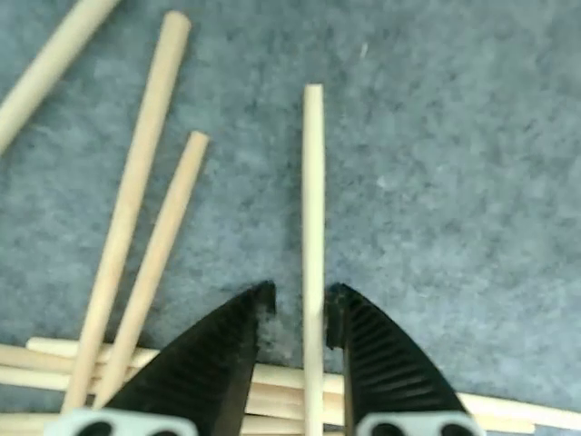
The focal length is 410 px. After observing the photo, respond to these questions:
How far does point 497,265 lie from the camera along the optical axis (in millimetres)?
118

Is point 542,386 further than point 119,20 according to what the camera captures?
Yes

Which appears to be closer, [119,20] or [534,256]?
[119,20]

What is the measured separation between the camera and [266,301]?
0.381ft

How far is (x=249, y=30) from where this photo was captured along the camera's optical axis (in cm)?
9.6

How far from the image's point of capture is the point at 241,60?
9.8cm

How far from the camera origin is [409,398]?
82 millimetres

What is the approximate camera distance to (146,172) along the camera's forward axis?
0.105m

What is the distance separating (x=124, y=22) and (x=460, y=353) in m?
0.131

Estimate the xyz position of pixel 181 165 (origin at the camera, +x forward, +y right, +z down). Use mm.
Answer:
(105, -31, -14)

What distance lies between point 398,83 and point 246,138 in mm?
40

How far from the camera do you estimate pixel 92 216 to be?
11.2cm

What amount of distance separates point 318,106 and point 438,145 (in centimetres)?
3.3

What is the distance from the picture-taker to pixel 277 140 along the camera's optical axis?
105 millimetres

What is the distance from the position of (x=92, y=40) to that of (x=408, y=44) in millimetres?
75

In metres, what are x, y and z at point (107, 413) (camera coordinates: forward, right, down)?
(0.074, -0.035, 0.035)

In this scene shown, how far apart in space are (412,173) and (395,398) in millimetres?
55

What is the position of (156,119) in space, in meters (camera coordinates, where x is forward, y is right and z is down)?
(0.101, -0.036, -0.024)

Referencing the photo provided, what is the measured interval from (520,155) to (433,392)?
6.4cm

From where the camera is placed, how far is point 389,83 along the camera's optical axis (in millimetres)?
100

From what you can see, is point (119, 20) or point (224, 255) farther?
point (224, 255)
